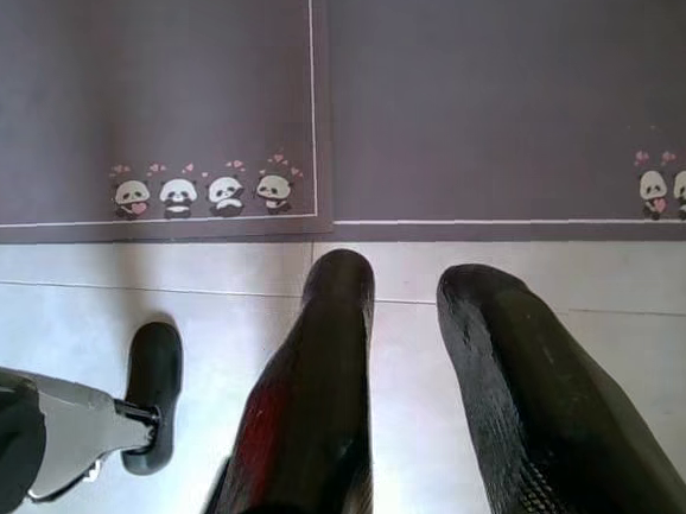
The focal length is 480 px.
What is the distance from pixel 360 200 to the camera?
0.64m

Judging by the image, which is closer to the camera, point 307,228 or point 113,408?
point 113,408

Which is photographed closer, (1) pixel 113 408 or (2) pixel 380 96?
(1) pixel 113 408

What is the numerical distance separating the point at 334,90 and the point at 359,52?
6.4 cm

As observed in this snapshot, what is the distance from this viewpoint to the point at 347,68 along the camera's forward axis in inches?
25.48

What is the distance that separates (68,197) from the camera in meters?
0.64

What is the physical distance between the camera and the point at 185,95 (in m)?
0.64

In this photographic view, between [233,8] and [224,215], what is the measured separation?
0.29 metres

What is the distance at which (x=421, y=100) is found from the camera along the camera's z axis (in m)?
0.65

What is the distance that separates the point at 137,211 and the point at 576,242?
59.7 centimetres

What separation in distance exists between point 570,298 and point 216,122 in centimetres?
53.4

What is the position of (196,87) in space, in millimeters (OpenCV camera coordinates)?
(-199, -231, 645)

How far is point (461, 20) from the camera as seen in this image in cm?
65.4

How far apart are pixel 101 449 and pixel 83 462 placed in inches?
1.16

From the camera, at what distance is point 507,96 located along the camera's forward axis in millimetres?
651

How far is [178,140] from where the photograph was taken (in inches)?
25.31

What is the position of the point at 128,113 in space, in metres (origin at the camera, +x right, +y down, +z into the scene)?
(-0.292, -0.196, 0.645)

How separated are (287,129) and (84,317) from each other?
14.69 inches

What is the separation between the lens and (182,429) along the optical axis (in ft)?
2.09

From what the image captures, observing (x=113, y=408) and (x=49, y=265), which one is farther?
(x=49, y=265)

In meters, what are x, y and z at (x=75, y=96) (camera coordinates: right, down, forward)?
(-0.366, -0.220, 0.646)
